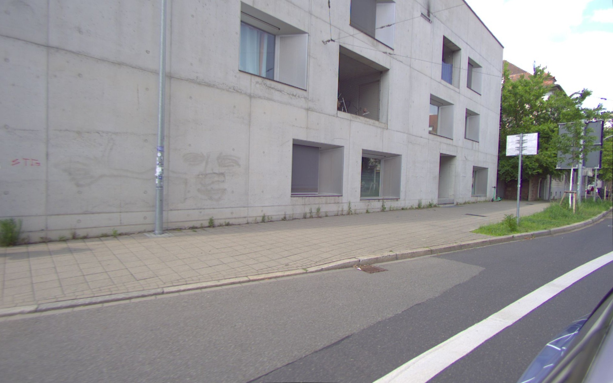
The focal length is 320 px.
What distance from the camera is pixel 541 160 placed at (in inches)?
1019

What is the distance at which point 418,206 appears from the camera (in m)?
16.9

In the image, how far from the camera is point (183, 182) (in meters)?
8.33

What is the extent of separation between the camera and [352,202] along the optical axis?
13176 mm

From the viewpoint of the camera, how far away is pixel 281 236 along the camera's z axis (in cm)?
792

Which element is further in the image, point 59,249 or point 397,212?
point 397,212

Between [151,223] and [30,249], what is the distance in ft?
7.80

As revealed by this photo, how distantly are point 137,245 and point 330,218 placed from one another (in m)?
6.47

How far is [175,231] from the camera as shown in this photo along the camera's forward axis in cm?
779

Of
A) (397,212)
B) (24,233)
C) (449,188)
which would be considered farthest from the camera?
(449,188)

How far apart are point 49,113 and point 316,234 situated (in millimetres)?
6328

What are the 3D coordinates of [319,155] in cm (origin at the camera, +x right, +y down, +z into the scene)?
(66, -121, 1231)

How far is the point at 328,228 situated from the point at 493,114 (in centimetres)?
2158

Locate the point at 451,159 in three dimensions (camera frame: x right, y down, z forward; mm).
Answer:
(9663, -1775, 20545)

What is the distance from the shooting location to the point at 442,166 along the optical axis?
20903mm

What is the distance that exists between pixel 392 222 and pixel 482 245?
10.2 feet

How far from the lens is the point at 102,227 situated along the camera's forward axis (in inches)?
280

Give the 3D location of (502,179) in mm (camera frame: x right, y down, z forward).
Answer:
(18019, -759, 28575)

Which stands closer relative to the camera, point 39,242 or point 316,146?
point 39,242

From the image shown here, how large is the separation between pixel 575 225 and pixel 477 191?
478 inches

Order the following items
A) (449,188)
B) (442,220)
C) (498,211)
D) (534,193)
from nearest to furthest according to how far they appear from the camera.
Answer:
1. (442,220)
2. (498,211)
3. (449,188)
4. (534,193)

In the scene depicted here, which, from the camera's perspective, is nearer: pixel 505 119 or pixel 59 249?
pixel 59 249

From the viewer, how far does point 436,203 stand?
18.4 meters
